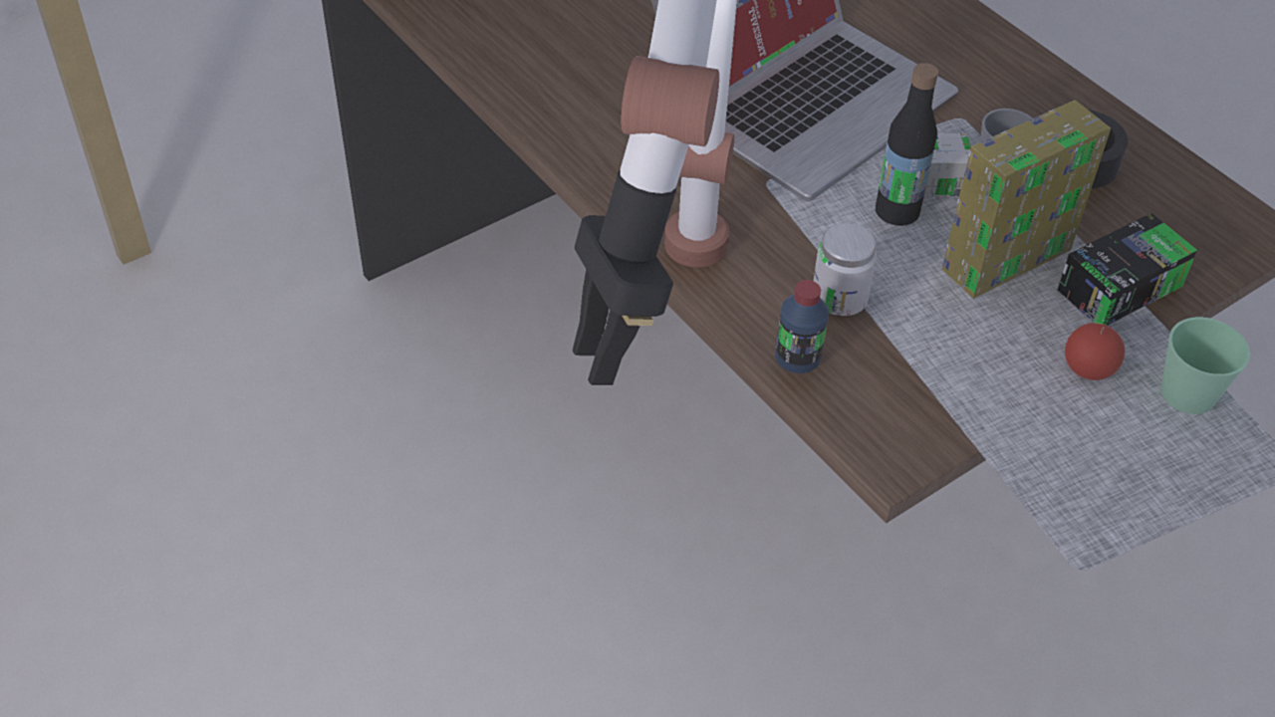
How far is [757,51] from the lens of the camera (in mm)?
2224

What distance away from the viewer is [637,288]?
1273 mm

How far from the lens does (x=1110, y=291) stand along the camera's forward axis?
1.896m

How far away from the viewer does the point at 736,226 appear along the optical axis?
2.047 m

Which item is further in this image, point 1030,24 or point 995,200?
point 1030,24

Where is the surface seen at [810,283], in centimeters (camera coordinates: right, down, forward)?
(20.0, -8.7, 181.9)

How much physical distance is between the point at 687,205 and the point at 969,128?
19.25 inches

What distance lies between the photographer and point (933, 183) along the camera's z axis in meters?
2.075

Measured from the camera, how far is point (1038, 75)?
227.2 cm

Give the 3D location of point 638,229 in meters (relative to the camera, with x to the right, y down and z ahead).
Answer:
(0.001, -0.105, 1.281)

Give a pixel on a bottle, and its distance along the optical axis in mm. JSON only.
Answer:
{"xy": [908, 152], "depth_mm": 1961}

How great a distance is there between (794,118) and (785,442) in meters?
0.748

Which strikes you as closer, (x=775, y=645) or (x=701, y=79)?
(x=701, y=79)

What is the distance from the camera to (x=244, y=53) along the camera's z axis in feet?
11.246

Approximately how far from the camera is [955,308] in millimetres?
1959

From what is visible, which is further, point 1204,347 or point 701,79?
point 1204,347

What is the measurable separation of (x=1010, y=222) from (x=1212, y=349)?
0.280 metres

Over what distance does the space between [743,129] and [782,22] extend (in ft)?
0.655

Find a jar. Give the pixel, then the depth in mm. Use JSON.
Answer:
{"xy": [846, 268], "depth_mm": 1881}
